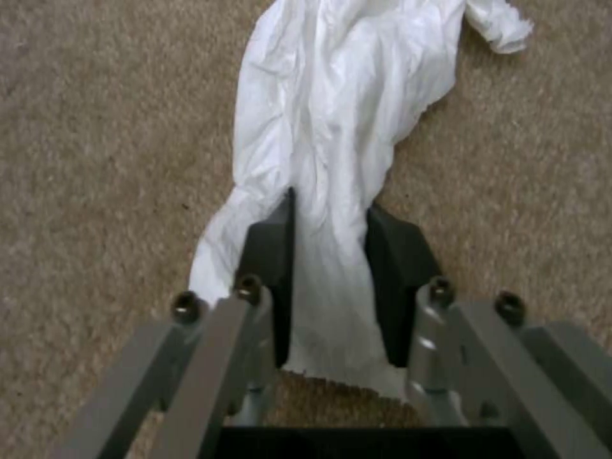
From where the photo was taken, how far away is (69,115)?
13.1 centimetres

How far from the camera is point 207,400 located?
0.061 m

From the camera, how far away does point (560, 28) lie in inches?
6.69

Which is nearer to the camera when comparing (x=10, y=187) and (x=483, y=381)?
(x=483, y=381)

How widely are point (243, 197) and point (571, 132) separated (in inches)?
6.38

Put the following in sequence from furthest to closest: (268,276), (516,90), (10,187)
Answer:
(516,90)
(10,187)
(268,276)

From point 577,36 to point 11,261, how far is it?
10.99 inches

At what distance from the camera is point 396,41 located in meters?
0.142

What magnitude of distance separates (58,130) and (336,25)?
12.4cm

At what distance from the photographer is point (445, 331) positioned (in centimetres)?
8.7

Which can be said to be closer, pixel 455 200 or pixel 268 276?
pixel 268 276

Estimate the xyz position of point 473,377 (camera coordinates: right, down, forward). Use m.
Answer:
(0.040, 0.027, 0.076)

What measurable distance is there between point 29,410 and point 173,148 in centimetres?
8.6

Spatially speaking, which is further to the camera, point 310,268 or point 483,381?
point 310,268

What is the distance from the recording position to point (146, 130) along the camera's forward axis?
0.434ft

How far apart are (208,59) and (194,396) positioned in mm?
120

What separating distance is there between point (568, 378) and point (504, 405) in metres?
0.022

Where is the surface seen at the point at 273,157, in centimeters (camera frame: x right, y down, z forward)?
(-1.5, -2.4, 13.5)

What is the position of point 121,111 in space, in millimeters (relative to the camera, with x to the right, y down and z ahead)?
(-81, -39, 133)

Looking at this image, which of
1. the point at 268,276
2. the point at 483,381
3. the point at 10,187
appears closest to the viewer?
the point at 483,381

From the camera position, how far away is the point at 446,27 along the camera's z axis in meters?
0.148

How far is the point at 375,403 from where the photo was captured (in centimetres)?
12.5

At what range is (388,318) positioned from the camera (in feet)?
0.354
